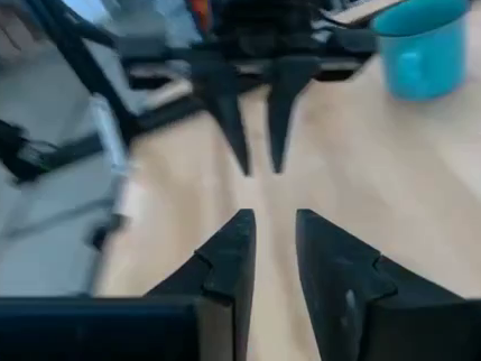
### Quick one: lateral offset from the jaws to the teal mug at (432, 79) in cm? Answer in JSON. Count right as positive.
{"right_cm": 22.5}

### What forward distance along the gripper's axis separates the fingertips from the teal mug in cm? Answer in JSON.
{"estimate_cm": 34.8}

